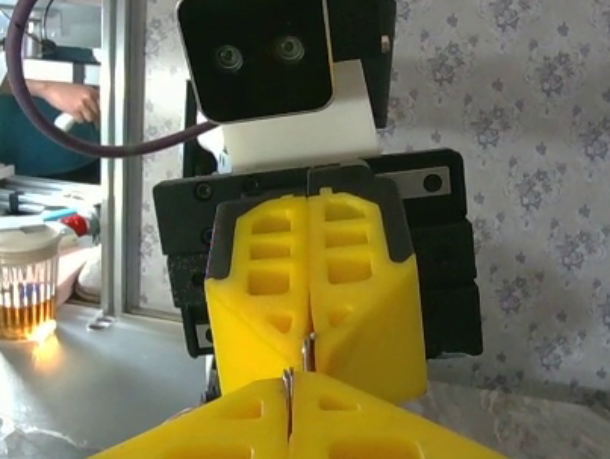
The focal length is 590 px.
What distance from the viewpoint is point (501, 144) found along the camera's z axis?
2.195 ft

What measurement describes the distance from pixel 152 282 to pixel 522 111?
50.5 cm

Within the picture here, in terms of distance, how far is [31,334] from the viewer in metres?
0.692

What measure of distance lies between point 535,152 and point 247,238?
586mm

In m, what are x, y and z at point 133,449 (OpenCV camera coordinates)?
(-0.020, 0.026, 0.071)

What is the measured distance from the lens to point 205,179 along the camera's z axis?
19.1 centimetres

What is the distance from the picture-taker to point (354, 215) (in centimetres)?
16.3

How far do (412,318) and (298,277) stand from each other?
27 mm

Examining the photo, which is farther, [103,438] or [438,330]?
[103,438]

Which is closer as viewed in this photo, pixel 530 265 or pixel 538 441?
pixel 538 441

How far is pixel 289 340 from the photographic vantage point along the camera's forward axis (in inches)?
4.83

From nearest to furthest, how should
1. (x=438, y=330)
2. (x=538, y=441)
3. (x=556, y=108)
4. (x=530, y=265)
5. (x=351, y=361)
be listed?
(x=351, y=361) → (x=438, y=330) → (x=538, y=441) → (x=556, y=108) → (x=530, y=265)

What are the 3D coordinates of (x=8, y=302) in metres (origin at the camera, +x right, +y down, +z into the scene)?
(-0.340, 0.083, 0.670)

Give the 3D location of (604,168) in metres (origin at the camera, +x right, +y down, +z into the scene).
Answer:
(0.332, -0.068, 0.661)

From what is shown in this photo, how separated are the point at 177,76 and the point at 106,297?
30.3 cm

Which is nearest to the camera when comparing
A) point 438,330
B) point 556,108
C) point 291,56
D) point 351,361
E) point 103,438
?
point 351,361

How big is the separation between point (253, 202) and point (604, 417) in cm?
63.2

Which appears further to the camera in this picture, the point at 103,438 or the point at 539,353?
the point at 539,353

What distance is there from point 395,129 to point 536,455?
364 mm

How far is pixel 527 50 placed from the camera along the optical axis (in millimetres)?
637

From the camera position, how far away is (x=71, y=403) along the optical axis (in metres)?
0.592

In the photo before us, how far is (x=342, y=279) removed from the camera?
0.143 meters

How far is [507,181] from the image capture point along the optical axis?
0.679 m
